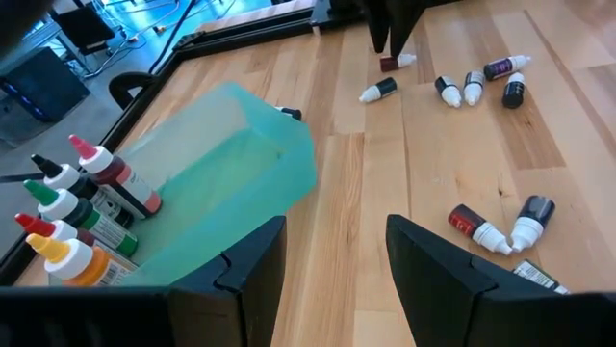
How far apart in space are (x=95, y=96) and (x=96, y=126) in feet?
2.035

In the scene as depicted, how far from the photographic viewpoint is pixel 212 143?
427mm

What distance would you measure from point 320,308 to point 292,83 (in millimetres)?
346

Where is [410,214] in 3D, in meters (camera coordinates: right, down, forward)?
(0.090, 0.034, 0.280)

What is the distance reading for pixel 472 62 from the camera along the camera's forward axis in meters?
0.396

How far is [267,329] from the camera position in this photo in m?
0.080

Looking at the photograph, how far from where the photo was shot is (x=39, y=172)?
225.1cm

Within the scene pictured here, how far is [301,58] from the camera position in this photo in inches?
20.79

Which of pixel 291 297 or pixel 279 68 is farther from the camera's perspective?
pixel 279 68

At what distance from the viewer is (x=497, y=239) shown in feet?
0.752

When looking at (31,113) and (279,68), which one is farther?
(31,113)

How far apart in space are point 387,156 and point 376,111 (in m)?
0.080

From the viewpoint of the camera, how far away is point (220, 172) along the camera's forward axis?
393 mm

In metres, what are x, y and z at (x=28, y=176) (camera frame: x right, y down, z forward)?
(-2.056, 0.002, 2.253)

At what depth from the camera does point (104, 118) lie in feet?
8.315

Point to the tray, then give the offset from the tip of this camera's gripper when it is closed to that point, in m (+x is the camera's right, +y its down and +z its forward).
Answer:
(226, 178), offset (-0.111, -0.016, 0.270)

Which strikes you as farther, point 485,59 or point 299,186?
point 485,59

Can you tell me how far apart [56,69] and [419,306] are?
11.722 feet
